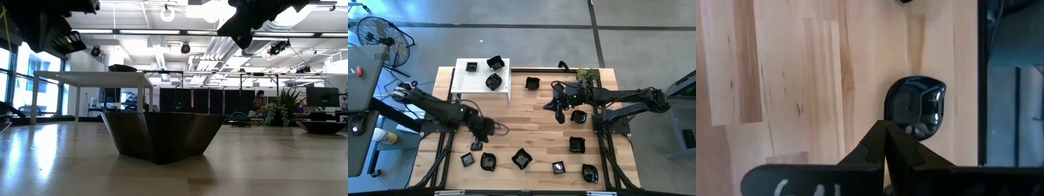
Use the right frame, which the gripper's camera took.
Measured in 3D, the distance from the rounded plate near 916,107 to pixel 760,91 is 184 mm.
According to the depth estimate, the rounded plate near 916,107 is 233 mm from the camera.
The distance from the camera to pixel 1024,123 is 337 mm.
